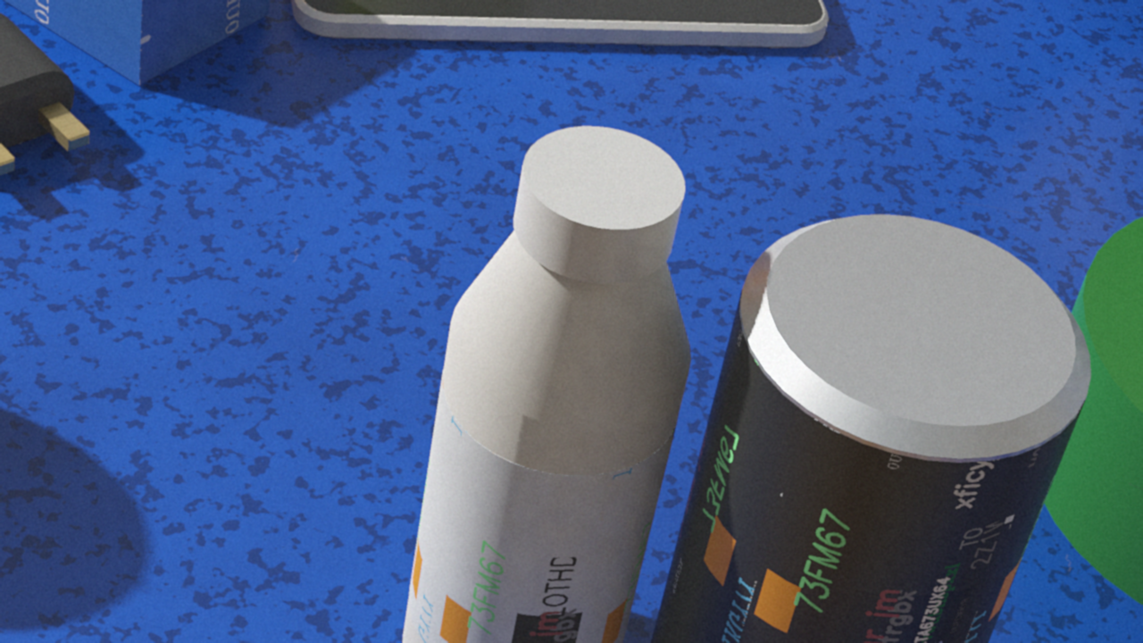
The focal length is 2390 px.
| the bottle at (556,405) depth (from camera) | 45 centimeters |
| distance camera to the point at (498,322) | 45 centimeters |
| the point at (430,396) z distance from camera | 58 centimeters |
| the point at (436,637) range from camera | 50 centimeters |
| the point at (953,641) camera depth | 46 centimeters |
| farther item, the point at (466,229) vs the point at (913,248) | The point at (466,229) |
| 3D dist the point at (913,248) to the bottle at (556,405) | 7 centimeters |
